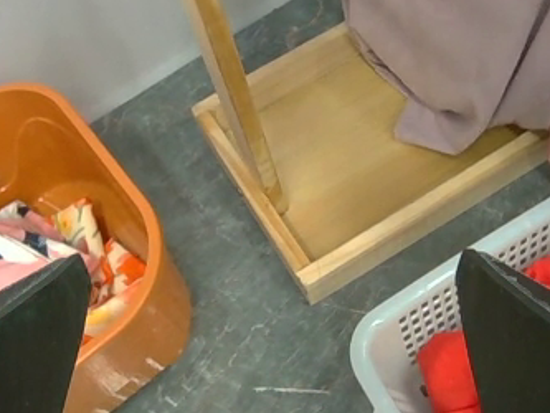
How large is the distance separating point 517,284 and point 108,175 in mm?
476

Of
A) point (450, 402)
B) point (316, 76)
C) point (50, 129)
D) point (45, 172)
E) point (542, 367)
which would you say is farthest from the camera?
point (316, 76)

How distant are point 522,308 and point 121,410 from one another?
1.776ft

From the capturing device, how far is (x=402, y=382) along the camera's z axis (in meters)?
0.518

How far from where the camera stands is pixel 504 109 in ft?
1.764

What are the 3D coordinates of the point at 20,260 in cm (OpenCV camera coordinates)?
(-22.5, 4.7, 57.4)

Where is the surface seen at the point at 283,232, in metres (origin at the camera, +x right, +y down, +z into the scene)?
(0.007, 0.023, 0.588)

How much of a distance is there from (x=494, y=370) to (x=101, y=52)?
2.181 ft

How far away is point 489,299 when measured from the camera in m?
0.128

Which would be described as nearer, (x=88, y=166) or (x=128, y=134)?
(x=88, y=166)

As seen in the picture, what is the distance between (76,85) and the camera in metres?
0.726

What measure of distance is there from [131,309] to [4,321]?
0.354 meters

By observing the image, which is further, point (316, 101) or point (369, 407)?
point (316, 101)

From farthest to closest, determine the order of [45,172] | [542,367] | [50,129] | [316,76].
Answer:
[316,76] > [45,172] > [50,129] > [542,367]

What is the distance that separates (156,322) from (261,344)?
0.129 meters

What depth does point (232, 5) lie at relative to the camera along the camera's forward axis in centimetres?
76.6

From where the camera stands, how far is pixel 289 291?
2.026 feet

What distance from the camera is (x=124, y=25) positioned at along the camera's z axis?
2.311 ft

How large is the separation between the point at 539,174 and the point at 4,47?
54.6cm

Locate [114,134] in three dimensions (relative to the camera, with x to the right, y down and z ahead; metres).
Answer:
(-0.184, -0.083, 0.743)

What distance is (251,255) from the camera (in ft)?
2.104

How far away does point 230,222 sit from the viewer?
0.663 metres

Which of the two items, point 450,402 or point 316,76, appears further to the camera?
point 316,76
